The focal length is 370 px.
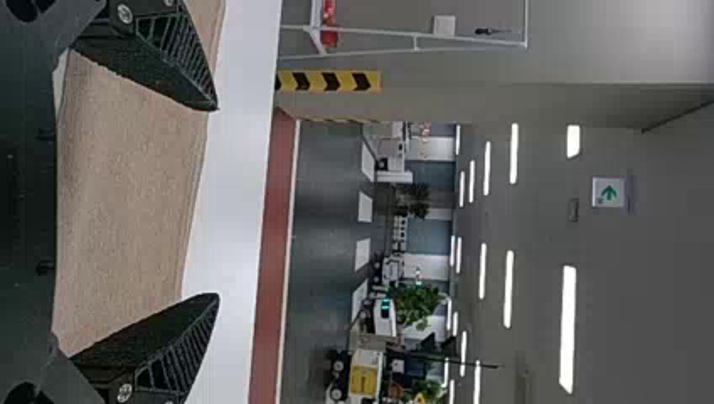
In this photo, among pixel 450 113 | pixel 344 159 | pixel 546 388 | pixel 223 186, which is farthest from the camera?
pixel 344 159

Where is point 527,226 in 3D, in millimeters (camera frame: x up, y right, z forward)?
(-385, 2446, 5389)

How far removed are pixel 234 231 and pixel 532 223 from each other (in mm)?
5331

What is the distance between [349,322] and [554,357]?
3.292 m

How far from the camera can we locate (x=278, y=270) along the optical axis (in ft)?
9.690

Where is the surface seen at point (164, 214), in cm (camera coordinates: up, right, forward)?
(-1.4, -19.4, 35.7)

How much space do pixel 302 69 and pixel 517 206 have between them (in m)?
4.819

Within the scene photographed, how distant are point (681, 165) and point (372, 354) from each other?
4252 mm

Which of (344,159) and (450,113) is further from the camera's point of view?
(344,159)

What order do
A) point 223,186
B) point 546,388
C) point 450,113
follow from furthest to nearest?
point 546,388 → point 450,113 → point 223,186

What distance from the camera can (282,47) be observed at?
7.351ft

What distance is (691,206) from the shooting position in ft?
7.168

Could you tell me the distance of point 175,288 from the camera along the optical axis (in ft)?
1.265

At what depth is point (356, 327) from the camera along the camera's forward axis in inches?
269.17

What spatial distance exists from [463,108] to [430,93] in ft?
1.216

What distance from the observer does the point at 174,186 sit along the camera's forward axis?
369 mm

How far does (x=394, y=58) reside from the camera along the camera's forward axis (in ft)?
7.140

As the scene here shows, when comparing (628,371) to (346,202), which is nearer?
(628,371)

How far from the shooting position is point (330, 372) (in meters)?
5.069

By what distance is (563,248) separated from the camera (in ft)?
13.243

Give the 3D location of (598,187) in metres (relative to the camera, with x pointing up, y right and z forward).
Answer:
(0.099, 1.832, 2.815)

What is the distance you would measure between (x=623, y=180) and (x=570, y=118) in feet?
2.419

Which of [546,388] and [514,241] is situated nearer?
[546,388]
